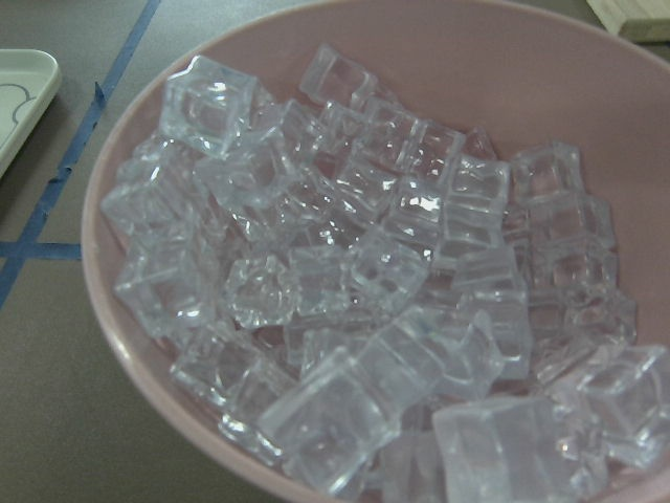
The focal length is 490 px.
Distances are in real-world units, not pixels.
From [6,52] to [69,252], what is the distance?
18.7 cm

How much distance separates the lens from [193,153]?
162 mm

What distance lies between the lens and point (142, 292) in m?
0.13

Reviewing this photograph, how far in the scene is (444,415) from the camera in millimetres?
115

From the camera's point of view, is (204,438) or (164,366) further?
(164,366)

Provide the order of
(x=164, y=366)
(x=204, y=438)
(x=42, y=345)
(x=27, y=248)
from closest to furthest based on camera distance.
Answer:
1. (x=204, y=438)
2. (x=164, y=366)
3. (x=42, y=345)
4. (x=27, y=248)

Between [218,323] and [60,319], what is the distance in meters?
0.13

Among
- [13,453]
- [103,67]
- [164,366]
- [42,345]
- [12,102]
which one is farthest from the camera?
[103,67]

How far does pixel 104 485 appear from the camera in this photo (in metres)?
0.18

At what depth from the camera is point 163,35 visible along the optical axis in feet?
1.21

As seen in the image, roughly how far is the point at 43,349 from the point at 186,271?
0.12m

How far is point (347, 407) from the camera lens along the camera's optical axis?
11.4 centimetres

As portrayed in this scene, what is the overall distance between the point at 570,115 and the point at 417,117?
2.67 inches

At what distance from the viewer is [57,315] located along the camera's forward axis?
226 millimetres

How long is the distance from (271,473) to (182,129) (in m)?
0.11

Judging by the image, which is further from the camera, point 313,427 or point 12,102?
point 12,102

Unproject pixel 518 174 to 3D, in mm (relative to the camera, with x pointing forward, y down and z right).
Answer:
(213, -35, 80)

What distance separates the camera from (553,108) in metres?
0.22

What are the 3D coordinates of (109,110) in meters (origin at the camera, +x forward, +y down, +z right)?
(0.315, -0.093, -0.146)

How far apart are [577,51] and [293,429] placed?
0.20m

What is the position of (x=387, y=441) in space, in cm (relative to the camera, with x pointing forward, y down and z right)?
(11.2, 4.3, 1.2)

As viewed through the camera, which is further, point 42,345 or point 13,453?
point 42,345

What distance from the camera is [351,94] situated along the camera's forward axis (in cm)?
21.7
